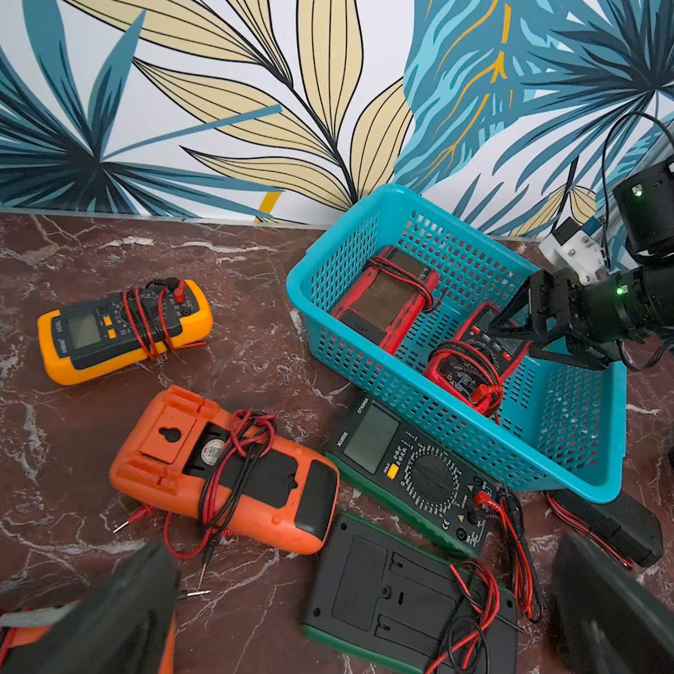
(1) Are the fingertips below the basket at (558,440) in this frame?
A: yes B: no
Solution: A
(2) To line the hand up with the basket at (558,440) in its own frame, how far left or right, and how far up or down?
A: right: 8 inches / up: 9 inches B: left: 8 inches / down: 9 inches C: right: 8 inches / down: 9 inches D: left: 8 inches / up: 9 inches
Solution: C
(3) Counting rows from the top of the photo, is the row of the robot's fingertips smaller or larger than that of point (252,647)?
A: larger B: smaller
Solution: B
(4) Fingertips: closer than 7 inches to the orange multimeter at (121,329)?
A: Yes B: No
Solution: B
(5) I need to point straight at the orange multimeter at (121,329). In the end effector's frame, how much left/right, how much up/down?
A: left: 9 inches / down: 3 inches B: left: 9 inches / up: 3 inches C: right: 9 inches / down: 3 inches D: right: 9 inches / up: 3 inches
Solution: A
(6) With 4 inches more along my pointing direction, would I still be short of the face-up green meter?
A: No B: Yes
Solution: B
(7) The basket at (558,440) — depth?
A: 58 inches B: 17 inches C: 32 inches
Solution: B
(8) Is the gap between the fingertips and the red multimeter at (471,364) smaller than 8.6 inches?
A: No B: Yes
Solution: A
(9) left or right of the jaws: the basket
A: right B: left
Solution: A
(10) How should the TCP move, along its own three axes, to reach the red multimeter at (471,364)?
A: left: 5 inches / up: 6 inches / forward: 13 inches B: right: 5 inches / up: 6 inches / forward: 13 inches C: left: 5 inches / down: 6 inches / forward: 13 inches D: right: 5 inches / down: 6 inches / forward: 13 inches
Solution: D
